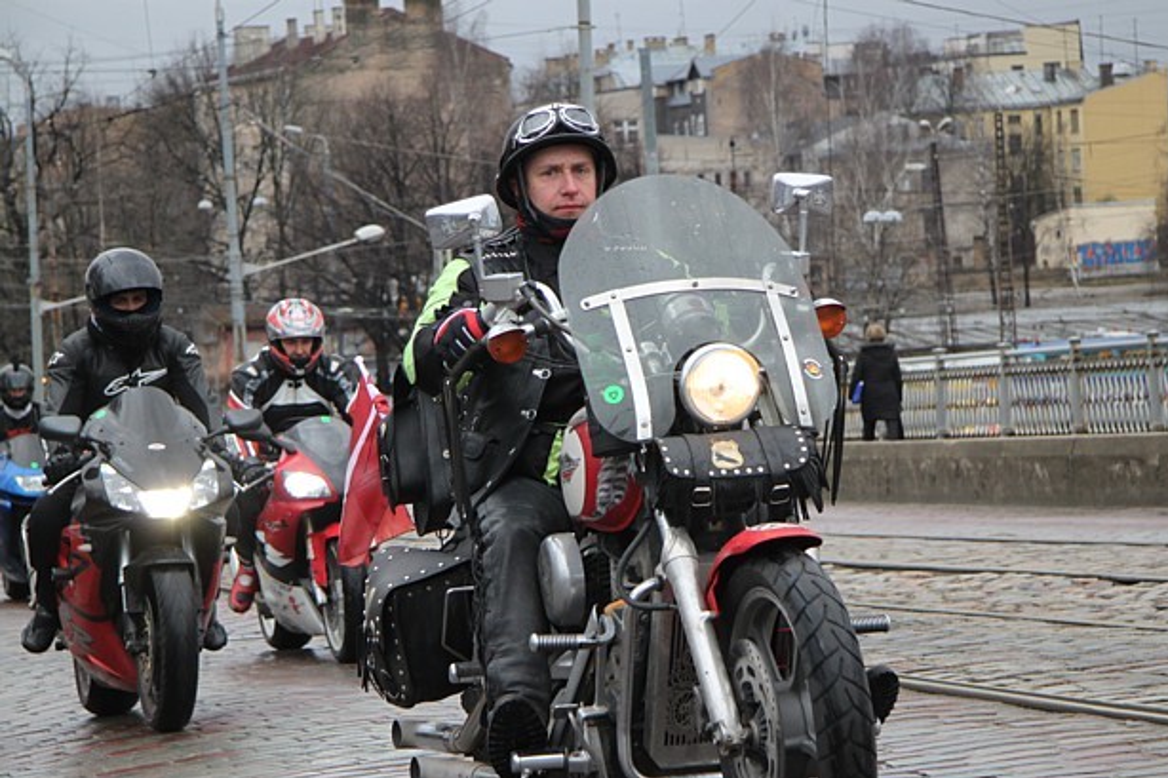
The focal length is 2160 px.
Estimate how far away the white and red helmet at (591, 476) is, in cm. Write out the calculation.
Edges: (584, 409), (584, 527)
Physical span ≈ 27.4 cm
Span in pixels = 527 - 409 = 118 px
Depth = focal length * physical span / span in pixels = 2160 * 27.4 / 118 = 501.6 cm
